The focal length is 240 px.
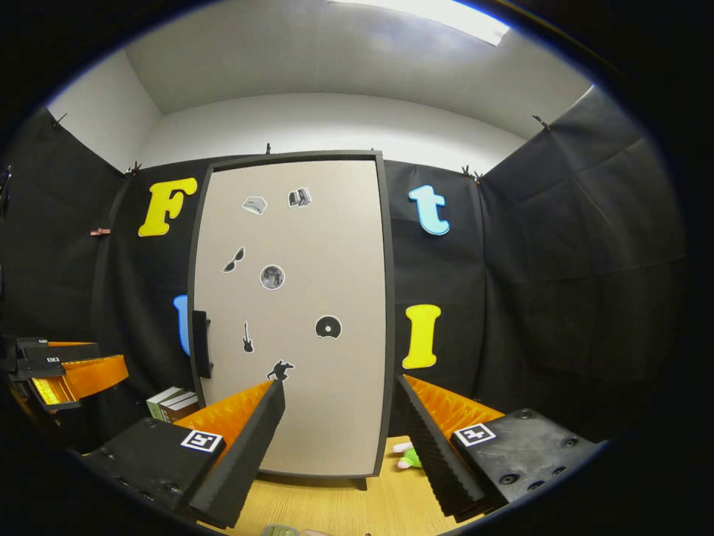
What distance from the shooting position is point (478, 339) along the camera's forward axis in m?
0.84

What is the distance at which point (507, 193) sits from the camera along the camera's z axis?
0.76m

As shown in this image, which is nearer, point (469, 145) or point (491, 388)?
point (491, 388)

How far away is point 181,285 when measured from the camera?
679 millimetres

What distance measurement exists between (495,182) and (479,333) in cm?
69.6

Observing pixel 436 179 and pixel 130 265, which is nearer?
pixel 130 265

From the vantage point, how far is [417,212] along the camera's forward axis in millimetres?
873

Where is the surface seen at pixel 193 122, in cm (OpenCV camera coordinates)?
(-91.6, -98.7, 89.3)

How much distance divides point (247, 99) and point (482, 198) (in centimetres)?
142.6

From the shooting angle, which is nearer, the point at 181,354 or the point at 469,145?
the point at 181,354

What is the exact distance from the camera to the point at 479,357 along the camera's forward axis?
0.84 metres

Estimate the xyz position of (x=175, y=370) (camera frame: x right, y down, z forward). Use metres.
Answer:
(-0.663, 0.435, 0.621)

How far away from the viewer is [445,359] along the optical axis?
0.81 meters

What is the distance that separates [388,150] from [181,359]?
52.28 inches

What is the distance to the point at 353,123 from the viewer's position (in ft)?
3.29

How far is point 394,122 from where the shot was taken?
103.4 centimetres

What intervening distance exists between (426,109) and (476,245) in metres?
0.98
